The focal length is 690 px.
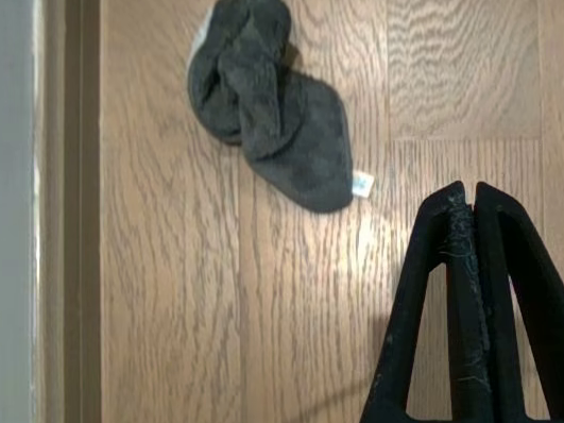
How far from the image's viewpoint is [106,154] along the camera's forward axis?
62.4cm

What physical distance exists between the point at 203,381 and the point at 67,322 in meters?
0.116

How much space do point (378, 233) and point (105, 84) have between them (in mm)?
263

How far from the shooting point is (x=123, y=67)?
0.627m

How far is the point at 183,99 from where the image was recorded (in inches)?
24.32

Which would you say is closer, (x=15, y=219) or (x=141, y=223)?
(x=15, y=219)

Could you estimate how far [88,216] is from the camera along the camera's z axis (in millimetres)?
604

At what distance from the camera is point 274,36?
535 millimetres

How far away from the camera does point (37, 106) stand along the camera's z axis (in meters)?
0.557

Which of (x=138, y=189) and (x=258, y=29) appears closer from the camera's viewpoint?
(x=258, y=29)

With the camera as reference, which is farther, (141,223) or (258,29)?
(141,223)

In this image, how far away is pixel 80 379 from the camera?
58.3 centimetres

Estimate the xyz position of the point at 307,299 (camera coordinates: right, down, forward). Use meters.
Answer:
(0.022, 0.074, 0.586)

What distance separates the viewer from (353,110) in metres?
0.591

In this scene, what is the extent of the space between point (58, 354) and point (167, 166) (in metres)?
0.172

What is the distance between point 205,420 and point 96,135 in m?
0.255

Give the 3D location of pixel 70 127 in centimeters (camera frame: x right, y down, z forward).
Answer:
(-16.1, -6.5, 58.6)

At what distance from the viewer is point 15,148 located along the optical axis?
0.531 m

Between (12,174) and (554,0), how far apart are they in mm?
443

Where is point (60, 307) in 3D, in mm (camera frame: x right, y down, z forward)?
(-164, 74, 560)

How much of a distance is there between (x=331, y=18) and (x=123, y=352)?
1.085 feet
